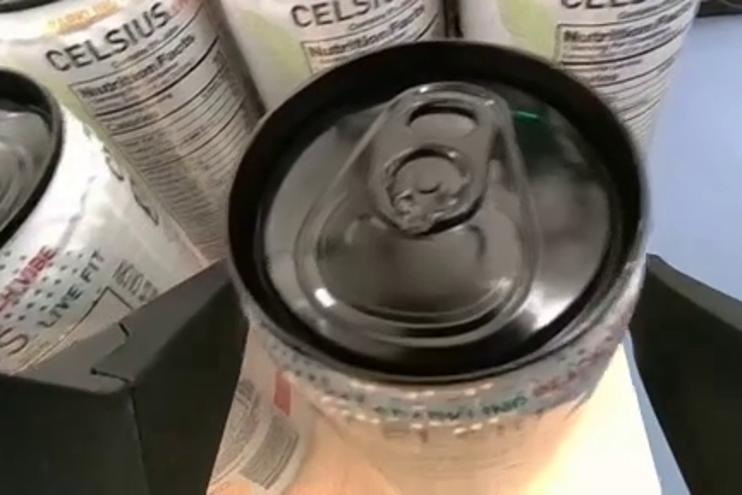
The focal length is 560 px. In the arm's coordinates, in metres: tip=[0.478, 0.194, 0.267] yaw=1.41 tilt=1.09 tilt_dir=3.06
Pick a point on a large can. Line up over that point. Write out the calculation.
Large can: at (437, 201)
Going straight down, the gripper lands at: (444, 284)
Error right in the picture ≈ 0.001 m
Error up in the picture ≈ -0.004 m
Picture right, in the arm's axes = (cos(yaw), sin(yaw)) = (cos(1.41), sin(1.41)) = (0.160, 0.987)
Picture up, in the arm's axes = (-sin(yaw), cos(yaw)) = (-0.987, 0.160)
Move = error right × picture right + error up × picture up = 0.001 × (0.160, 0.987) + (-0.004) × (-0.987, 0.160) = (0.004, 0.000) m
Target = tip + move = (0.478, 0.194) + (0.004, 0.000) = (0.482, 0.194) m
Distance to move = √(0.004² + 0.000²) = 0.004 m
Already lined up (within 0.02 m)? 0.004 < 0.02, so yes
